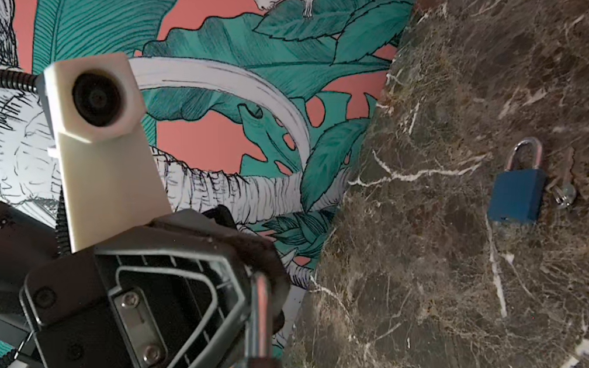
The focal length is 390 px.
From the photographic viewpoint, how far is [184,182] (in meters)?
0.64

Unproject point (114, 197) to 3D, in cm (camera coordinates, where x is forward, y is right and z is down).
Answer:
(17.0, -8.2, 0.6)

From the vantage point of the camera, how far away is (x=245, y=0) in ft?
2.06

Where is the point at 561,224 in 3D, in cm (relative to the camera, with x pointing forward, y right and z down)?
(28.5, 17.6, 2.7)

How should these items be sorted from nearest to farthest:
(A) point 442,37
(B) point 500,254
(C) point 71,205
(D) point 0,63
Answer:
1. (C) point 71,205
2. (B) point 500,254
3. (A) point 442,37
4. (D) point 0,63

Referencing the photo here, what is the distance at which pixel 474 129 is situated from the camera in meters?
0.40

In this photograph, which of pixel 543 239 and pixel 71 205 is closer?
pixel 71 205

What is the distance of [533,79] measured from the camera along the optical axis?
1.161ft

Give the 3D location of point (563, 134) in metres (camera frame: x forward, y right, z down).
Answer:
(0.308, 0.189, -0.032)

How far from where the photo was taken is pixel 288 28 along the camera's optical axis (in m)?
0.65

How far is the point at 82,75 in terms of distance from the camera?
0.15 meters

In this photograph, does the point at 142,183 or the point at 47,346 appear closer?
the point at 47,346

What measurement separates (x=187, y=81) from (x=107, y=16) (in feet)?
0.48

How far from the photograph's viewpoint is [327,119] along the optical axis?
685 mm

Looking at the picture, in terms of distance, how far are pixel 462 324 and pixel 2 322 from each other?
0.33 meters

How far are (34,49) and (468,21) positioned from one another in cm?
58.8

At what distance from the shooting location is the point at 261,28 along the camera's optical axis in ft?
2.09

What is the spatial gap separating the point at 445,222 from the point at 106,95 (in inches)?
12.90

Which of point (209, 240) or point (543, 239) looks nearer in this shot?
point (209, 240)

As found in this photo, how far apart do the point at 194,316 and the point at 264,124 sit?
20.85 inches

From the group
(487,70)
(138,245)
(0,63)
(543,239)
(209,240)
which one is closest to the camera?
(209,240)

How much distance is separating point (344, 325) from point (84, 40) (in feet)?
1.76

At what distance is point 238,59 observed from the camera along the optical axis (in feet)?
2.08
